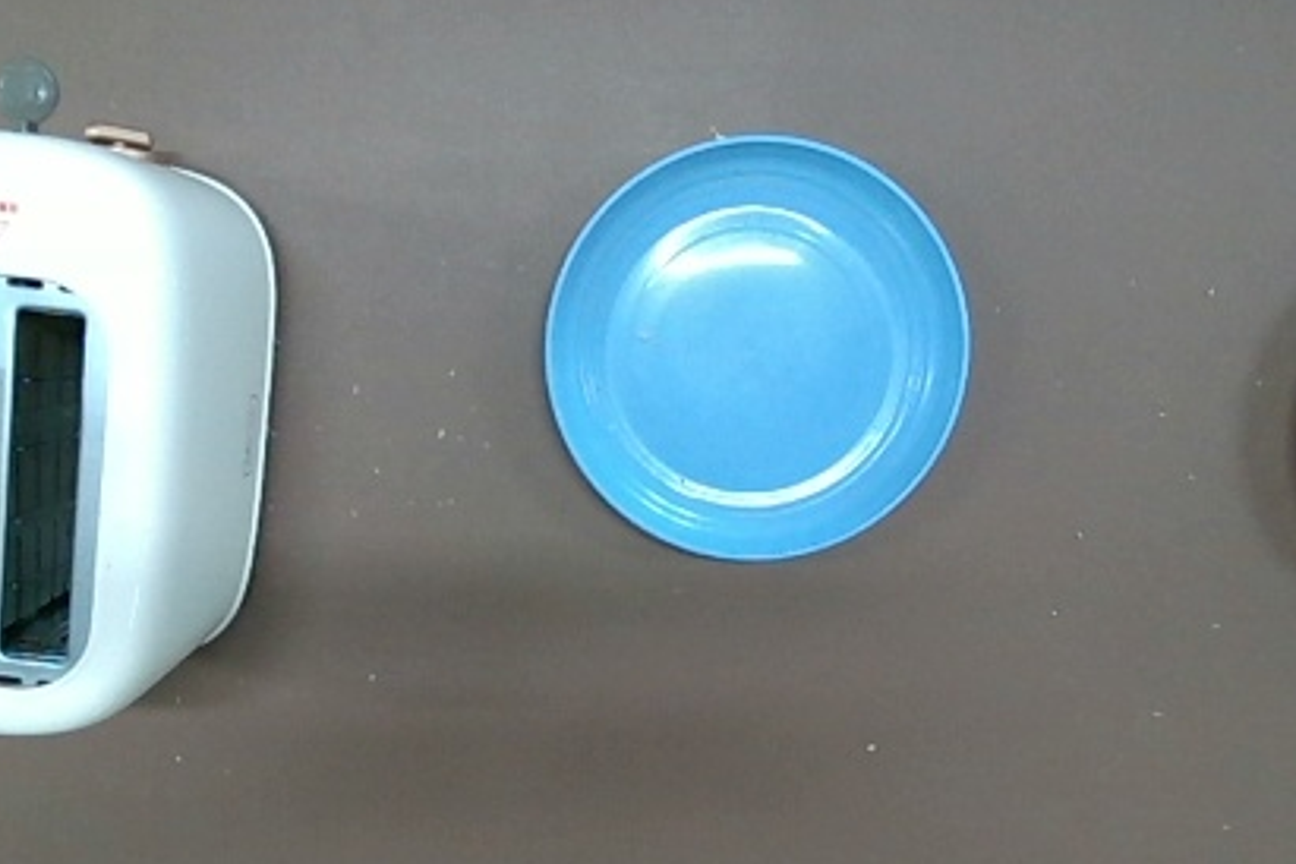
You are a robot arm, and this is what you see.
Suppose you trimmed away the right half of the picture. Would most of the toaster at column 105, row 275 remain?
yes

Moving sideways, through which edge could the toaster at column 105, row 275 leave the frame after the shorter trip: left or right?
left

